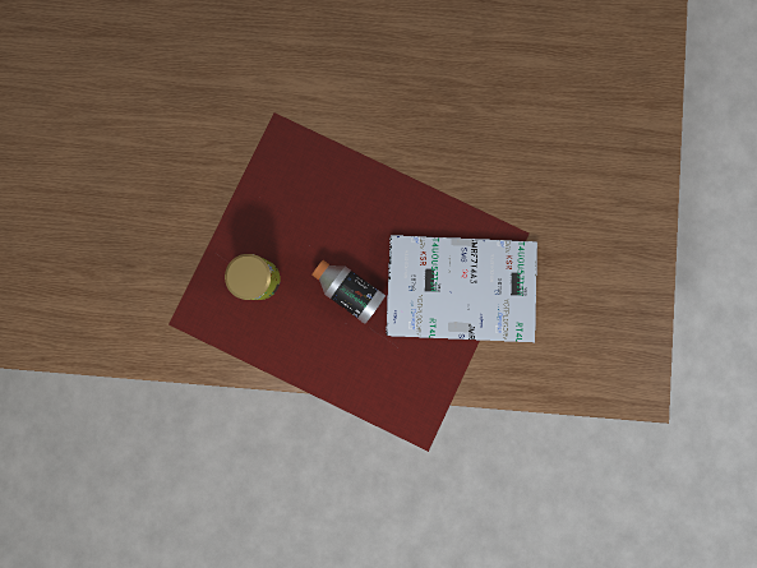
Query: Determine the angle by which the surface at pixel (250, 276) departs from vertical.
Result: approx. 90°
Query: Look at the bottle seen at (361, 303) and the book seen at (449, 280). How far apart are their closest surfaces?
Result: approx. 0.006 meters
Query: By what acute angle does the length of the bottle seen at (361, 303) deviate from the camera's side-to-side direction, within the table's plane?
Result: approx. 36°
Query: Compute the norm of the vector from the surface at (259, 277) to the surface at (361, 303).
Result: approx. 0.165 meters
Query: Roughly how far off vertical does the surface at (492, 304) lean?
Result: approx. 90°
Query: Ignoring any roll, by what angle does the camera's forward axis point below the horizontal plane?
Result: approx. 87°
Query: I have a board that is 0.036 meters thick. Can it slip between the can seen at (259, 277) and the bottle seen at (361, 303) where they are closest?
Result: yep
